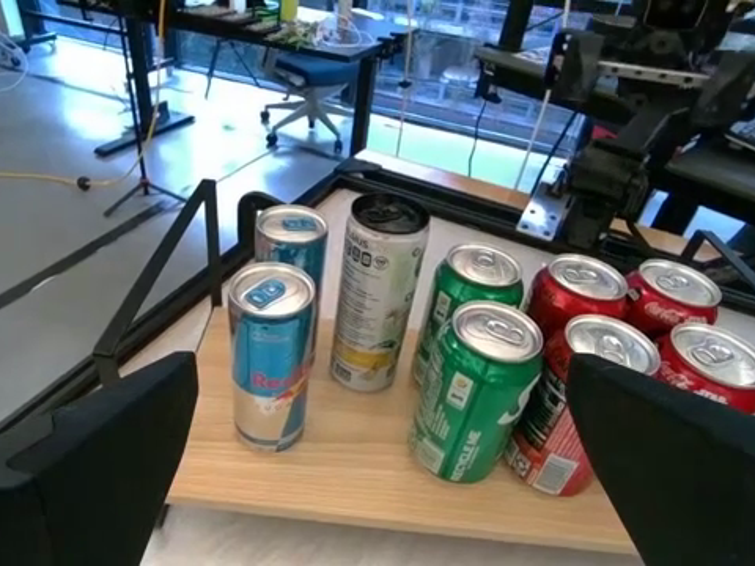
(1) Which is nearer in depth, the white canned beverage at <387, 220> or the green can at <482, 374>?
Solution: The green can is nearer the lens.
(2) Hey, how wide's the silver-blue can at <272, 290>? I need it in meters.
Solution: About 0.048 m.
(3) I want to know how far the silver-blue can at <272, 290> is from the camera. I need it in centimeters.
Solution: About 30.3 cm from the camera.
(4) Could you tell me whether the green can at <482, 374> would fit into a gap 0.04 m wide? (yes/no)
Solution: no
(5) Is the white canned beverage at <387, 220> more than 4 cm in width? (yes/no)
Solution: yes
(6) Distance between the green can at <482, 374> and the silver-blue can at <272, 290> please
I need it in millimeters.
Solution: roughly 131 mm
